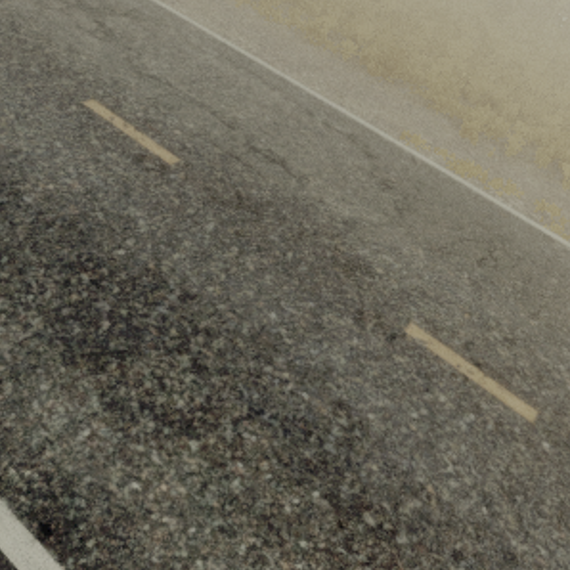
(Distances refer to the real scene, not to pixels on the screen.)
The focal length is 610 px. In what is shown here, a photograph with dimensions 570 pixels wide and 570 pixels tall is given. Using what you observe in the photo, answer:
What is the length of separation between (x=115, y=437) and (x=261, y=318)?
1.68 meters

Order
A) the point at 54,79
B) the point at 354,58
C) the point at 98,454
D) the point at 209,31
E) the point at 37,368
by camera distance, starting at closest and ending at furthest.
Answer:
the point at 98,454, the point at 37,368, the point at 54,79, the point at 209,31, the point at 354,58

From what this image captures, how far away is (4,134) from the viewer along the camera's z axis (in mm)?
7298

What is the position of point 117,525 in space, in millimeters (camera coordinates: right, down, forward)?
(-1085, 1564, 4683)

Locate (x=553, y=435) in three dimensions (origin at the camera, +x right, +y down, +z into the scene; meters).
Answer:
(2.58, 1.40, 5.87)

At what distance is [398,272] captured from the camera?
7092 mm

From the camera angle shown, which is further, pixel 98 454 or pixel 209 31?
pixel 209 31

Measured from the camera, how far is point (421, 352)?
6262 mm

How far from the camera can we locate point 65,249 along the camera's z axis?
6.28 metres

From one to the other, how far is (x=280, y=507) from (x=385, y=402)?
53.7 inches

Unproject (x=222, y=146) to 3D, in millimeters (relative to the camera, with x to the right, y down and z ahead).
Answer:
(-804, -1886, 8157)

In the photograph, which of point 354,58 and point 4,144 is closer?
point 4,144

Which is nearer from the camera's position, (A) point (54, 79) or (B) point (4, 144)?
(B) point (4, 144)

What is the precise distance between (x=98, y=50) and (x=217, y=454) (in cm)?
677

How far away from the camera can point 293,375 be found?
5.75 meters

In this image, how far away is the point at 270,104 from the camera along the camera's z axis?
944cm

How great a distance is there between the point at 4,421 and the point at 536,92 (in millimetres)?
13081

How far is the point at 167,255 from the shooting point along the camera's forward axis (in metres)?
6.49

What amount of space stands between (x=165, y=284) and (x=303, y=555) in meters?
2.74

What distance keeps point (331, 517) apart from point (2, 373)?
277 centimetres

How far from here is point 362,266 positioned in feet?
23.0

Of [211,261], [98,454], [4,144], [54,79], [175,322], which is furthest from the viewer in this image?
[54,79]

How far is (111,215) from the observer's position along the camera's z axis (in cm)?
673
